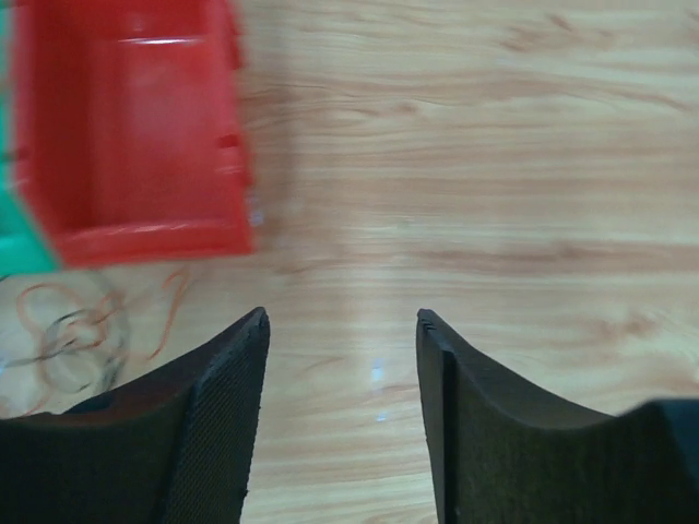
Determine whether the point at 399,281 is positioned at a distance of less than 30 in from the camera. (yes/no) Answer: Yes.
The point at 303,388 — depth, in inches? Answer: Approximately 12.7 in.
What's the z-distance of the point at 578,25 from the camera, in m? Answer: Approximately 0.360 m.
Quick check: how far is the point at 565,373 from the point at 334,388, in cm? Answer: Approximately 16.5 cm.
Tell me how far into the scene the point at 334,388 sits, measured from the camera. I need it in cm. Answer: Approximately 32.4 cm.
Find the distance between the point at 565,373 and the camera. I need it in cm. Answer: Approximately 33.0 cm.
